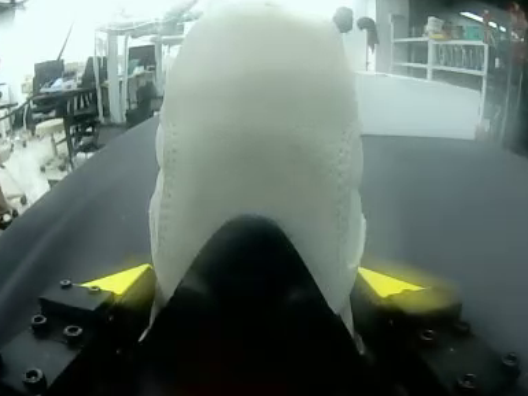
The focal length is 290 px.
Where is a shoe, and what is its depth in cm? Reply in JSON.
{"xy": [258, 139], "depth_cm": 7.3}
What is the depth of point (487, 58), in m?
2.331
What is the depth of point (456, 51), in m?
2.889
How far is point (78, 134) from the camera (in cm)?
204.6
